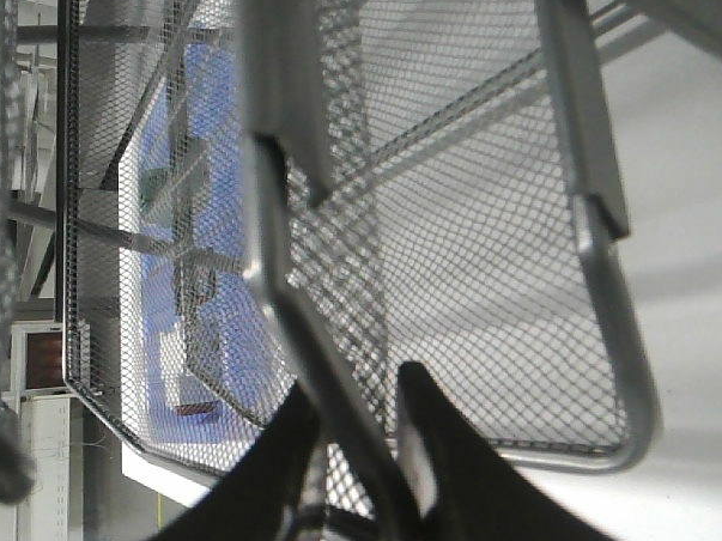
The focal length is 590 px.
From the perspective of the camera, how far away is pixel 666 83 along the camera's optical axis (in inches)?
6.69

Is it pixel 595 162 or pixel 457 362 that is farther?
pixel 457 362

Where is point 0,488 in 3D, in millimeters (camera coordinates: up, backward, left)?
(-30, -81, 49)

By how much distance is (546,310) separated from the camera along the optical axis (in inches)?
8.08

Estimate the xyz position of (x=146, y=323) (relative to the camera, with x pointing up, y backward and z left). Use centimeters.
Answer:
(-2.6, -28.8, 10.4)

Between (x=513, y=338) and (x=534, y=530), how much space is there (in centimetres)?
16.0

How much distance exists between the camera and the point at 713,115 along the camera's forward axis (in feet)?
0.522

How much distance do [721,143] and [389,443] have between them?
0.133 meters

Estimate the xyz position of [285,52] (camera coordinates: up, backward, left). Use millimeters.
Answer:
(26, -71, 9)

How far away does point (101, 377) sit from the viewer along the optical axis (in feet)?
0.943

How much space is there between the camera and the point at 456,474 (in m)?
0.076

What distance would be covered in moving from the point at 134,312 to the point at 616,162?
249mm

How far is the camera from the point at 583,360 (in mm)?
194

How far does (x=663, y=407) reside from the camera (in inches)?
6.77

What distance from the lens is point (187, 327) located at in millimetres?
279

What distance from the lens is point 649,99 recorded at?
17.4cm

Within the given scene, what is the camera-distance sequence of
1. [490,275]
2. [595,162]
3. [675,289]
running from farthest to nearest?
[490,275], [675,289], [595,162]

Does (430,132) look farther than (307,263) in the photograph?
Yes

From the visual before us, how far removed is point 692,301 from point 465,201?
0.287ft

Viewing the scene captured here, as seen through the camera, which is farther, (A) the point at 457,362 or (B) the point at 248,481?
(A) the point at 457,362

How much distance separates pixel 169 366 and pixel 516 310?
16.2 cm

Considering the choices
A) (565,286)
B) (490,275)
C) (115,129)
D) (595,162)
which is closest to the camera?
(595,162)
